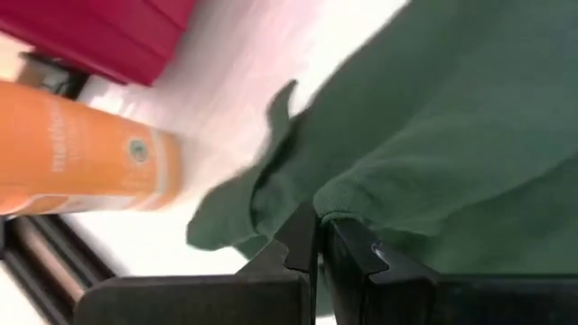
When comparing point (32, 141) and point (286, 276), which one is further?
point (32, 141)

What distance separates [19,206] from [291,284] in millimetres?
208

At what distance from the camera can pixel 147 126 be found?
0.27 metres

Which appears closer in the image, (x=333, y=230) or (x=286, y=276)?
(x=286, y=276)

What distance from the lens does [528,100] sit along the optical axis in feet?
0.58

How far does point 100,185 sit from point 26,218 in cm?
19.4

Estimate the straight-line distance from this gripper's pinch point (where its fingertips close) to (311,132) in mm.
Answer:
138

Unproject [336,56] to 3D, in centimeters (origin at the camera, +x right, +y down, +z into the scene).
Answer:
(4.0, -9.7, 25.9)

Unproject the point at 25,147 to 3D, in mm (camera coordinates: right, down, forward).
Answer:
(-145, -10, 158)

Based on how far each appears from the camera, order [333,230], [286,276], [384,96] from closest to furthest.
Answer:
[286,276]
[333,230]
[384,96]

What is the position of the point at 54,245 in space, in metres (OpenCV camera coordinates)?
(-0.246, 0.083, 0.301)

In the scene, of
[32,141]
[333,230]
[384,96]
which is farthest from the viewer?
[384,96]

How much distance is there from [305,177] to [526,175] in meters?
0.14

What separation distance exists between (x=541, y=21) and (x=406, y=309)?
0.23 meters

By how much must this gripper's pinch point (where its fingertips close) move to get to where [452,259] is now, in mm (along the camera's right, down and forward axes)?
(92, 41, 75)

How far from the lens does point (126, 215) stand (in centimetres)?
29.4

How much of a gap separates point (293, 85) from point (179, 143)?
4.95 inches

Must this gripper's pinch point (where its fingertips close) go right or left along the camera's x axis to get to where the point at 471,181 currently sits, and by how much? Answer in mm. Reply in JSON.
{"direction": "right", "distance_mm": 91}

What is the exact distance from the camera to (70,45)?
0.21 m

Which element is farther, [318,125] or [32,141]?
[318,125]

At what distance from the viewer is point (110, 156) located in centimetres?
21.0

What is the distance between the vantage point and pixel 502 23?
0.19 m

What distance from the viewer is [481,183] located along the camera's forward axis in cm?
16.4

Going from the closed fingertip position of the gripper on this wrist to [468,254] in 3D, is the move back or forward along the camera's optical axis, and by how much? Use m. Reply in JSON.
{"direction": "forward", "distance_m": 0.073}

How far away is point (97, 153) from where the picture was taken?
0.657ft

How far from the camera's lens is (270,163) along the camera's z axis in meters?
0.24

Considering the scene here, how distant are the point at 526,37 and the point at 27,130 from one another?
1.001 ft
